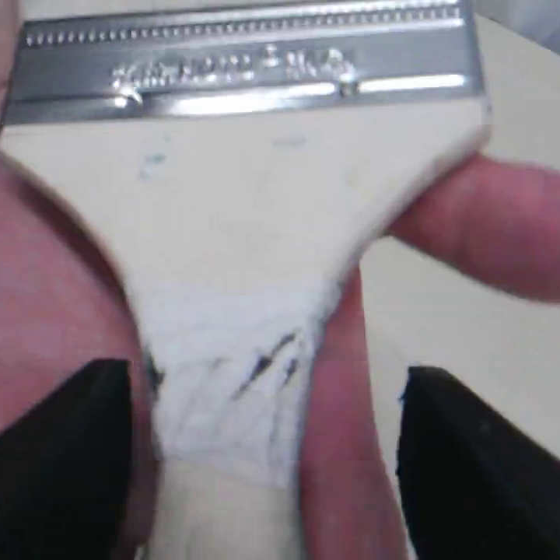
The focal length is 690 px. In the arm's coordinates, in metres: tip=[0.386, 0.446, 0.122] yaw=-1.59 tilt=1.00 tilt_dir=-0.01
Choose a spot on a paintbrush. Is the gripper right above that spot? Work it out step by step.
Paintbrush: pixel (236, 194)
Where the gripper would land: (265, 415)
Error right in the picture ≈ -0.006 m
Error up in the picture ≈ 0.029 m
Picture right, in the arm's axes = (cos(yaw), sin(yaw)) = (cos(-1.59), sin(-1.59)) = (-0.019, -1.000)
Picture up, in the arm's axes = (-sin(yaw), cos(yaw)) = (1.000, -0.019)
Move = error right × picture right + error up × picture up = -0.006 × (-0.019, -1.000) + 0.029 × (1.000, -0.019) = (0.029, 0.005) m
New position = tip + move = (0.386, 0.446) + (0.029, 0.005) = (0.415, 0.451) m
Length of the move = √(0.029² + 0.005²) = 0.029 m
Lined up (within 0.02 m)? 0.029 ≥ 0.02, so no
